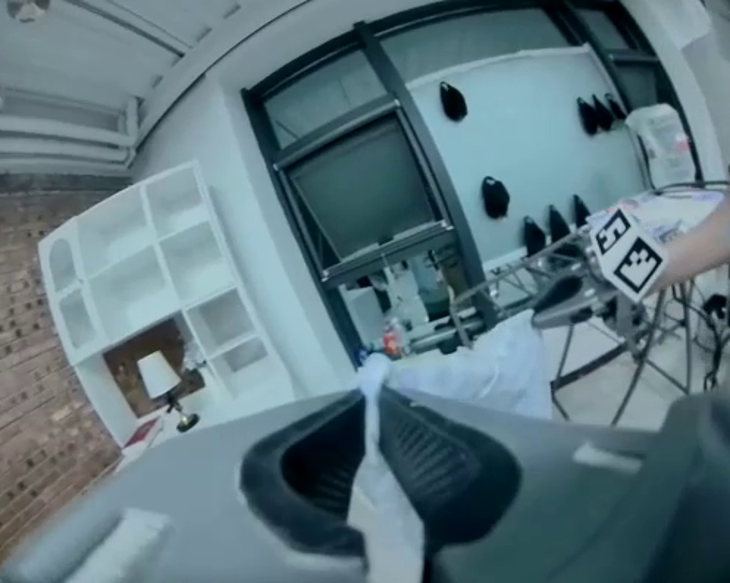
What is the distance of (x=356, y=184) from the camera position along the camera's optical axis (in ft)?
4.357

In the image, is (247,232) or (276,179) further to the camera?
(276,179)

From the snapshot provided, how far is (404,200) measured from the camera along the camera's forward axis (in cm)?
133.3

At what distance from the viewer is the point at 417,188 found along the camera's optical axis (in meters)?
1.275

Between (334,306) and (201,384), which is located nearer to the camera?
(201,384)

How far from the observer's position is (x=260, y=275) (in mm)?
1118

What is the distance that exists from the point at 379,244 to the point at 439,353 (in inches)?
32.78

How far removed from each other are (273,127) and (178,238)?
1.096m

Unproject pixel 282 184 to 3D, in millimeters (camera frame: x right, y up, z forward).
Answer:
(-511, 660, 1233)

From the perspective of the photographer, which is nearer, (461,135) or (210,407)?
(210,407)

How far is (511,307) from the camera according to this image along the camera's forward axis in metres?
1.305

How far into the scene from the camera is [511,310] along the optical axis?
4.203ft

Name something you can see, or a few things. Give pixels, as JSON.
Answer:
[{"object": "cloth", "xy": [375, 495]}]

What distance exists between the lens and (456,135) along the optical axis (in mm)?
1068

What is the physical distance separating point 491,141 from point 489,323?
1.091 m

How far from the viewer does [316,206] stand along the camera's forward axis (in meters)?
1.436

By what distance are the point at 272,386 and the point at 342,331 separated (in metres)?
0.593

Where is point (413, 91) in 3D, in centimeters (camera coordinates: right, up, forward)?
(29.5, 120.3, 102.9)
